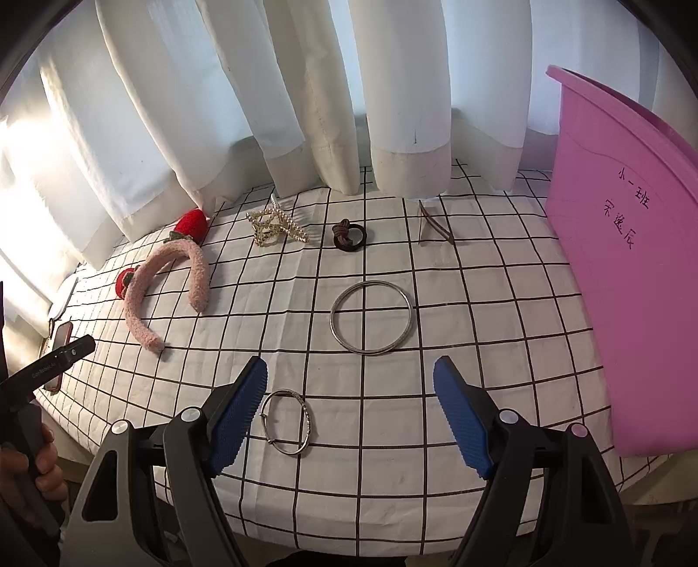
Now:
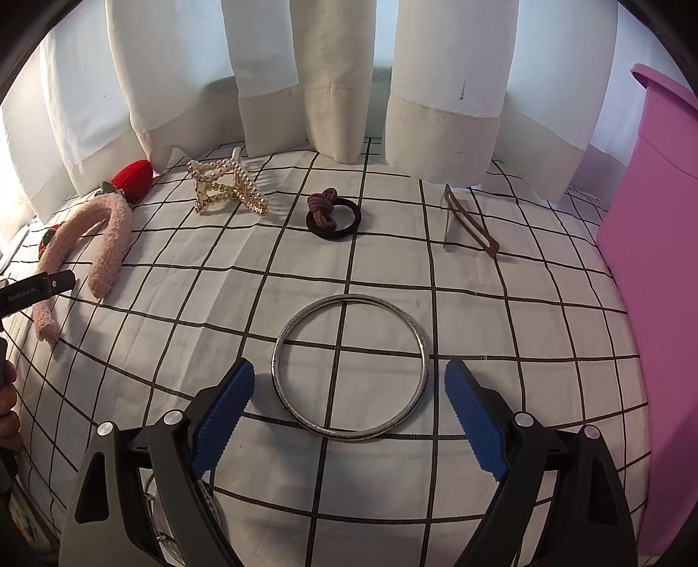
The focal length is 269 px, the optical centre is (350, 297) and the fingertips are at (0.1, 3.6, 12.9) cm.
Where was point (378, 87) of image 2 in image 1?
[361, 129]
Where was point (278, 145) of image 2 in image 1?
[300, 186]
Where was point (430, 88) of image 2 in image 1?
[394, 140]
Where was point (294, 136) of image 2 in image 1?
[310, 178]
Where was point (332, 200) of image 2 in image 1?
[347, 226]
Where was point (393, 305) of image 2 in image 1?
[391, 283]
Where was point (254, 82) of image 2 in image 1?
[274, 147]
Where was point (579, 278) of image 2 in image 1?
[523, 245]
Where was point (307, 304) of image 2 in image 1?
[344, 290]
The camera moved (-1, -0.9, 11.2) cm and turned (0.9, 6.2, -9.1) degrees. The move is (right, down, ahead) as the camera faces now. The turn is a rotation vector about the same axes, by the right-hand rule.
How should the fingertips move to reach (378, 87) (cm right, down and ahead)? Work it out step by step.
In image 1: (361, 129)
Lens distortion: too large to triangulate
Depth: about 20.9 cm
Right of the camera: about 2.8 cm
Down from the camera: about -21.3 cm
Offset = (right, down, depth) - fingertips = (2.8, -21.3, 20.9) - (0.1, 3.6, 12.9) = (2.7, -24.9, 8.0) cm
Between the fingers? no
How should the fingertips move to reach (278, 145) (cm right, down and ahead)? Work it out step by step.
In image 1: (300, 186)
Lens distortion: too large to triangulate
Depth: about 23.0 cm
Right of the camera: about -7.2 cm
Down from the camera: about -15.1 cm
Offset = (right, down, depth) - fingertips = (-7.2, -15.1, 23.0) - (0.1, 3.6, 12.9) = (-7.3, -18.7, 10.1) cm
Between the fingers? no
